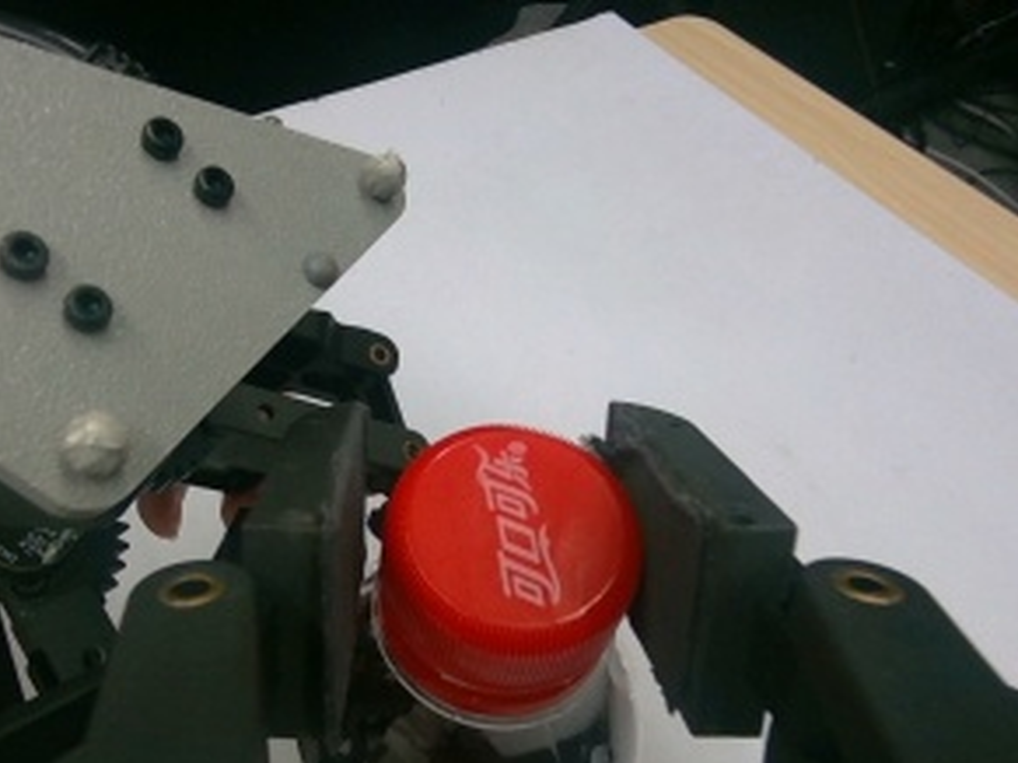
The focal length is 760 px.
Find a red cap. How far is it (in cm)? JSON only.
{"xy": [509, 568], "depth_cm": 10.1}
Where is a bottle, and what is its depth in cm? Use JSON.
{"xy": [519, 659], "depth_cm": 9.6}
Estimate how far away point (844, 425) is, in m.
0.345
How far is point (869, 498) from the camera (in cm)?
32.2
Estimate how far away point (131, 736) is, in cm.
6.3
